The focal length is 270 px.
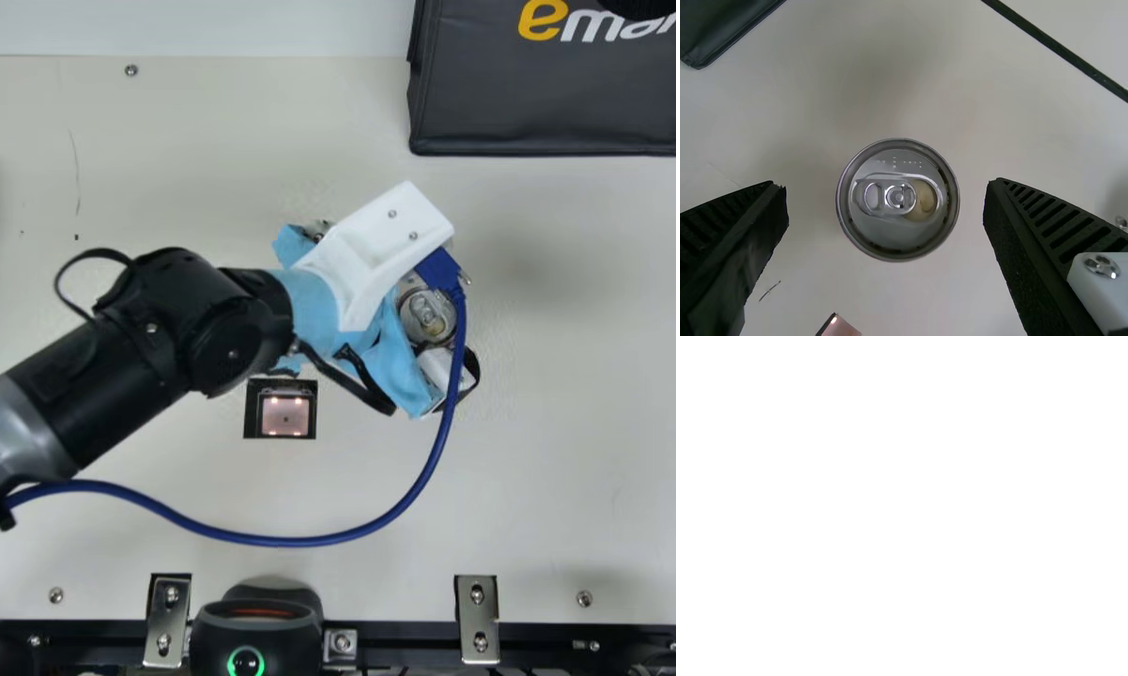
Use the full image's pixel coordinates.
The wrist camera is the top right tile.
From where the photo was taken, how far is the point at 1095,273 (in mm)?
61

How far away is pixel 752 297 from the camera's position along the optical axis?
232 millimetres

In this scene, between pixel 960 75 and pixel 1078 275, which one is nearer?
pixel 1078 275

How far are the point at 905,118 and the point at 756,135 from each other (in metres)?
0.15

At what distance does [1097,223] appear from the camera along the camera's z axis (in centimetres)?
8.0

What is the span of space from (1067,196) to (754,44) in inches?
14.51

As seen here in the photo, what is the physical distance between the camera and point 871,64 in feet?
0.96

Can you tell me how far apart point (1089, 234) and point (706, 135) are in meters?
0.30

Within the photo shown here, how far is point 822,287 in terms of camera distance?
0.792 ft

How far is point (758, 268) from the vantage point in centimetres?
8.9

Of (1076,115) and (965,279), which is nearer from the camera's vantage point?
(965,279)

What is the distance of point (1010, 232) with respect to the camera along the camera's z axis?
9.1 centimetres

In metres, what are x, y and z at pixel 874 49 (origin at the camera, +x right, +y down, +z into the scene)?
(-0.033, -0.125, 0.298)

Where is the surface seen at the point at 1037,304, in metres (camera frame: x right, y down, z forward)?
(0.035, 0.037, 0.071)

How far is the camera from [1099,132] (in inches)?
12.45

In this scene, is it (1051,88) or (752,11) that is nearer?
(752,11)

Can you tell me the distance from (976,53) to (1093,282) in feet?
0.99
